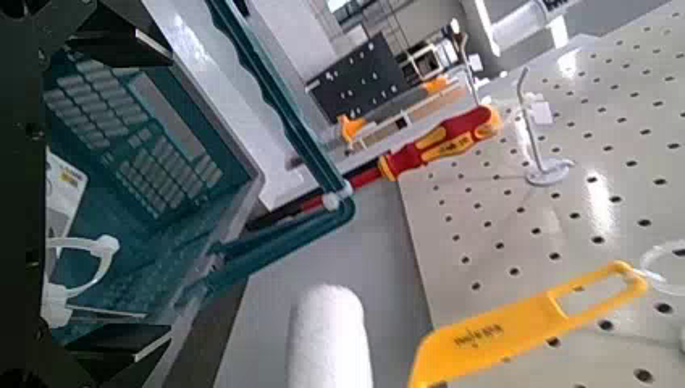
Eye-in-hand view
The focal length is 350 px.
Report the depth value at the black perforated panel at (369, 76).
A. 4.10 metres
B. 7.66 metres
A. 4.10 metres
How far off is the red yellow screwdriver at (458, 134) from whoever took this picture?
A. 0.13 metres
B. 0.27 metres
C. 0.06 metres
B. 0.27 metres
